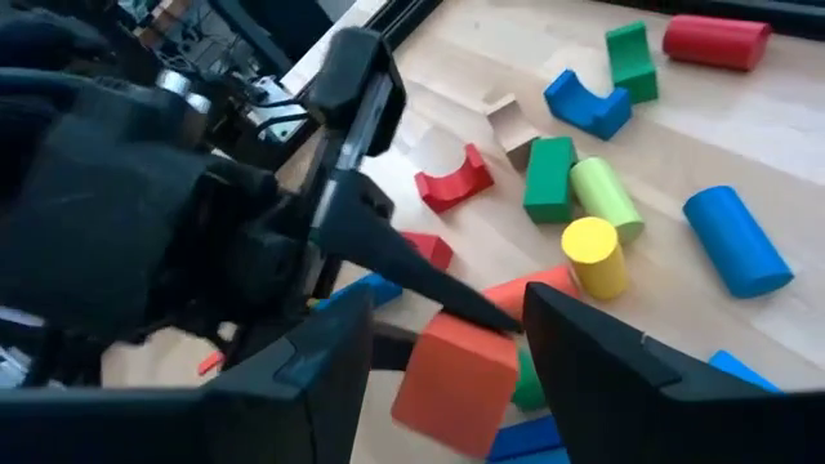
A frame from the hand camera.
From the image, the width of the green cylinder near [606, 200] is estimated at 2.9cm.
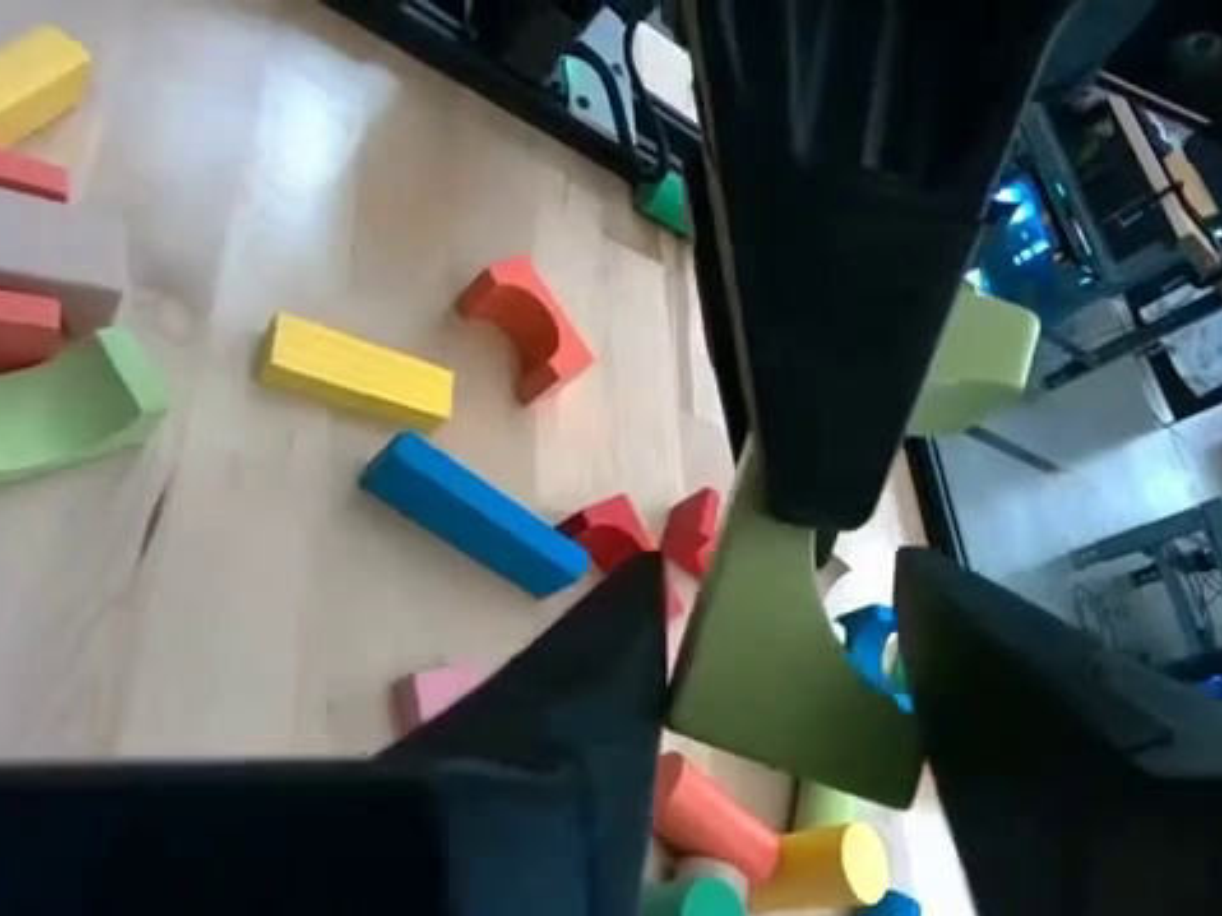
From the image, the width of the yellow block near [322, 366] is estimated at 2.6cm.
